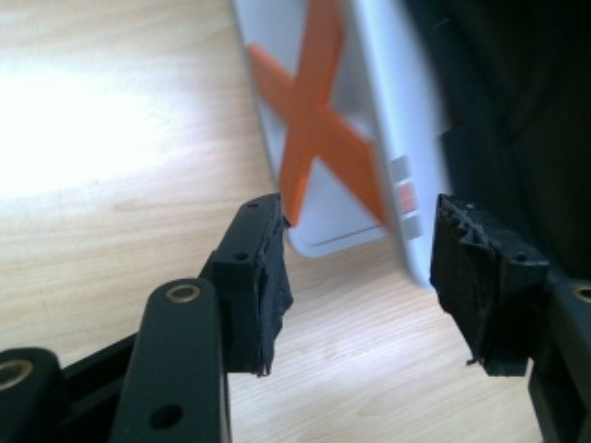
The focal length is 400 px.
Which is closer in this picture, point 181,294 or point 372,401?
point 181,294

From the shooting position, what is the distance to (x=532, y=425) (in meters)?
0.441

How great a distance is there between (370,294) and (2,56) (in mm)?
326

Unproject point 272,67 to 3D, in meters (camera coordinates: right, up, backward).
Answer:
(-0.015, 0.104, -0.272)

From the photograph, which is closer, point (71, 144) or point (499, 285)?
point (499, 285)

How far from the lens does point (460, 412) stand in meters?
0.404

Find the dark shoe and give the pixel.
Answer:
[575,119]

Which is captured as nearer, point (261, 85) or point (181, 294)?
point (181, 294)

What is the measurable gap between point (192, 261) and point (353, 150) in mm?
168

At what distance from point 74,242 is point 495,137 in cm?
27.2

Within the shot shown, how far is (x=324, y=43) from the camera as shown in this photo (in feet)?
0.652

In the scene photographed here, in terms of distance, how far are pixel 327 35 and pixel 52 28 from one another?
8.01 inches

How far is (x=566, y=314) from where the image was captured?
0.063m

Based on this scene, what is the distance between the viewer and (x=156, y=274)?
30.3 centimetres

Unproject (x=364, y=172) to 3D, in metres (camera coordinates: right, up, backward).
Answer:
(0.034, 0.024, -0.196)

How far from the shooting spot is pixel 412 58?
17.0cm

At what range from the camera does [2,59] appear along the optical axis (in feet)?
0.894

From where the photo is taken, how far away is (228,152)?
0.317 meters
